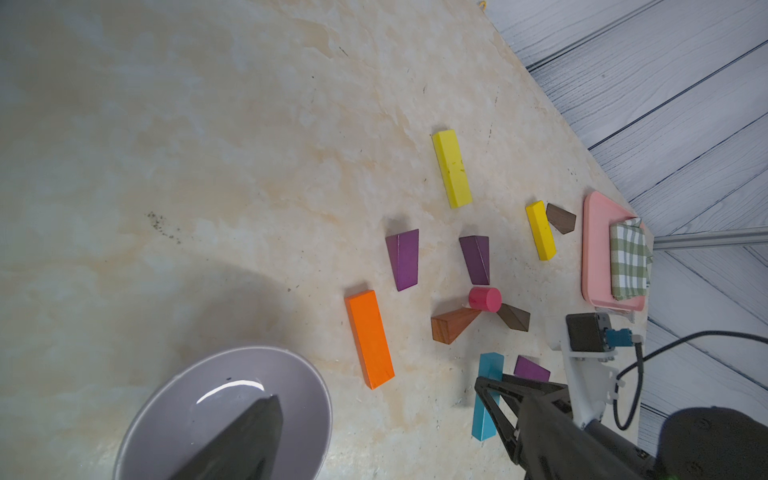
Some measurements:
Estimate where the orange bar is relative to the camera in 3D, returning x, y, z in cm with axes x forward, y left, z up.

(26.8, 2.7, -6.5)

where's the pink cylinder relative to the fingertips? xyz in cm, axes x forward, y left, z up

(24.6, -11.5, 0.1)

